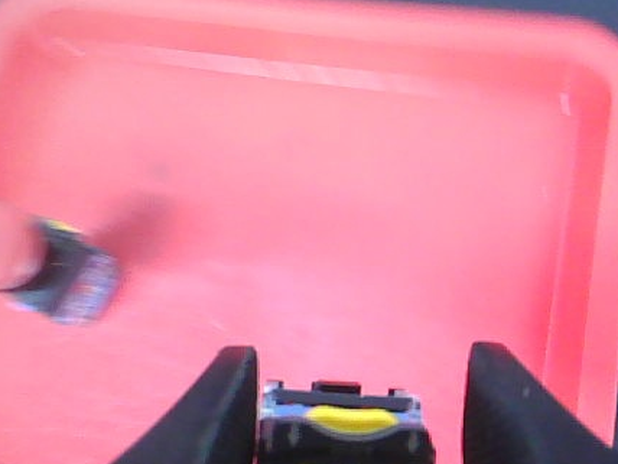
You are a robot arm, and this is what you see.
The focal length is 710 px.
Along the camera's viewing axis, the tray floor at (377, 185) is 34.0 cm out.
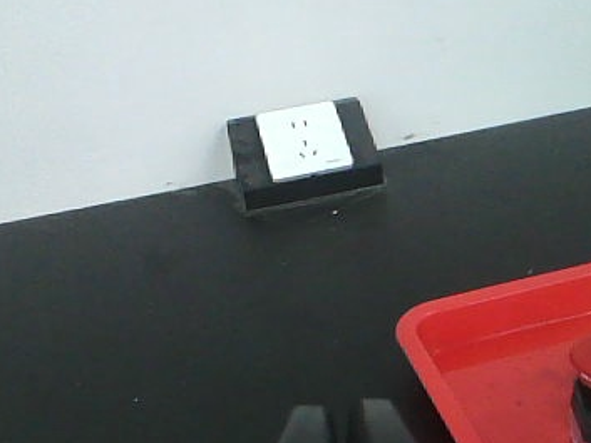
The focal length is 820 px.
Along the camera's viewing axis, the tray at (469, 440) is 46.6 cm out.
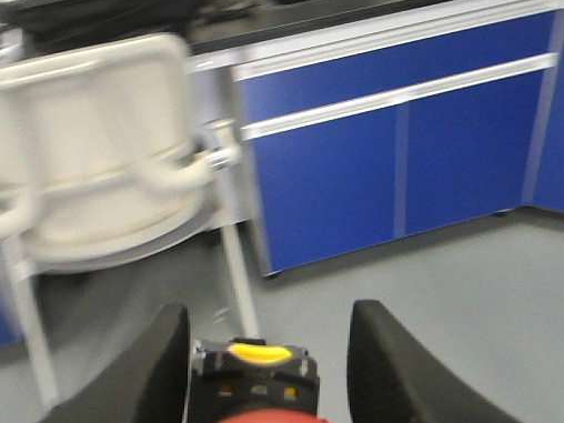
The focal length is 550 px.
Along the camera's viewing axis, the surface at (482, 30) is 130.1 cm out.
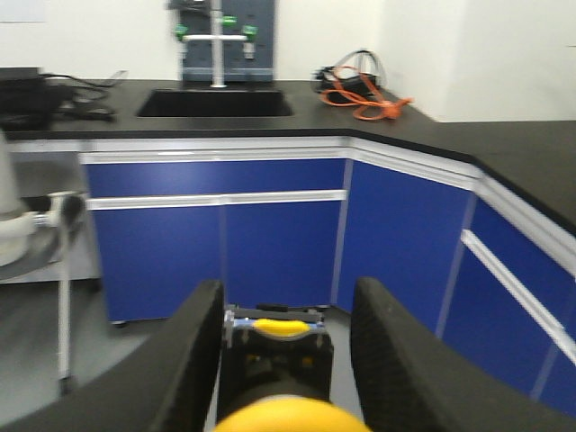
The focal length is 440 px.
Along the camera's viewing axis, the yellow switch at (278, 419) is 7.7 cm out.
